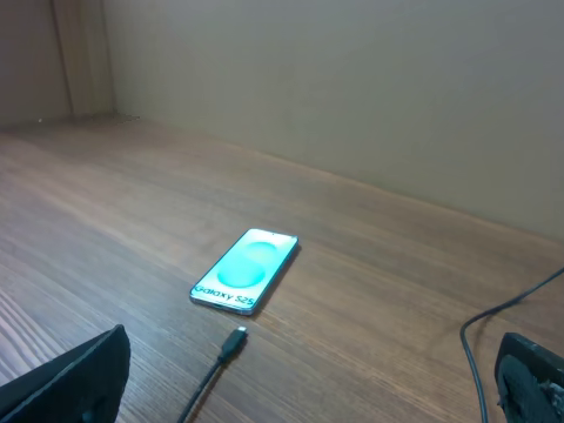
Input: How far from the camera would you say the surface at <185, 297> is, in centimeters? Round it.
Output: 38cm.
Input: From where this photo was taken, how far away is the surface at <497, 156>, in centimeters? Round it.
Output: 53cm, roughly.
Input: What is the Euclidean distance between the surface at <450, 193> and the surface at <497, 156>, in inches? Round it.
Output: 4in or so.
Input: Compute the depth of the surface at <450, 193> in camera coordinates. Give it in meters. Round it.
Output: The surface at <450, 193> sits about 0.59m away.
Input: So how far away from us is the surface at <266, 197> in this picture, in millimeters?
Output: The depth is 597mm.
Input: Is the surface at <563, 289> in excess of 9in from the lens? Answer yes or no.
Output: yes
